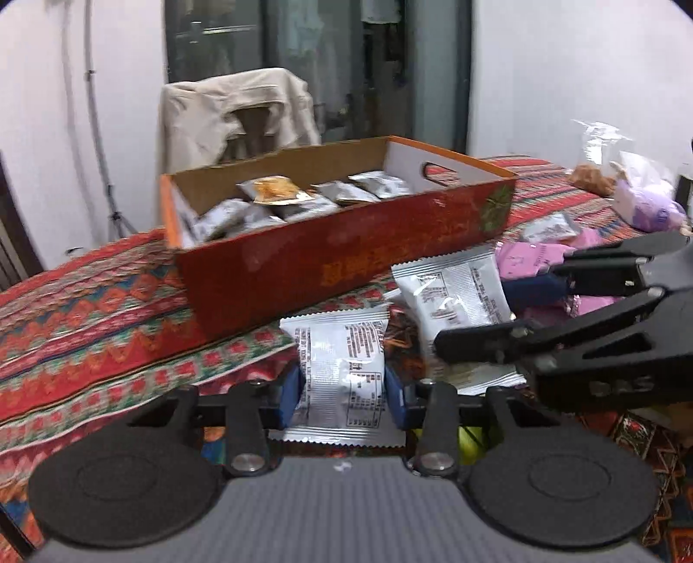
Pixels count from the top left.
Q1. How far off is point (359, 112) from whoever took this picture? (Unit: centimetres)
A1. 188.1 centimeters

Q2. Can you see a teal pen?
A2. no

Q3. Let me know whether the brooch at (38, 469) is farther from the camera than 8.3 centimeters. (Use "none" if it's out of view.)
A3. none

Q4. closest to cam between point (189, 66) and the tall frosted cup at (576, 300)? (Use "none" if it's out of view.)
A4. none

